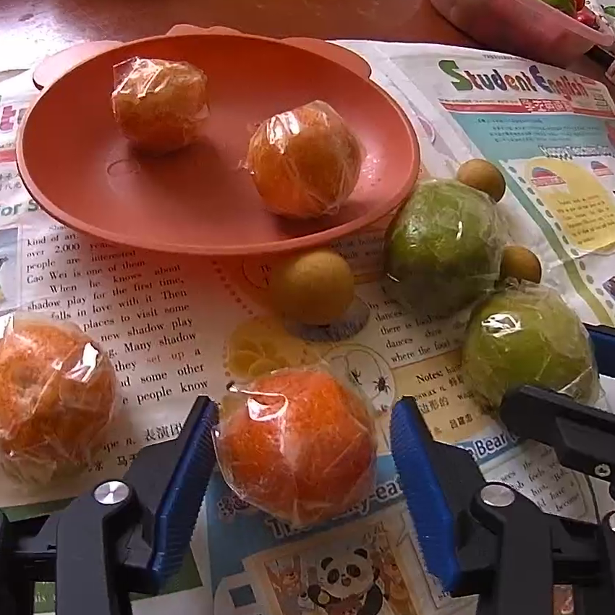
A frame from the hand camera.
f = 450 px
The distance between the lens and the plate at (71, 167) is 0.14 m.
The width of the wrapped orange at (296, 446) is 0.04 m.
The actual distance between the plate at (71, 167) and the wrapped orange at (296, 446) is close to 0.13 m.
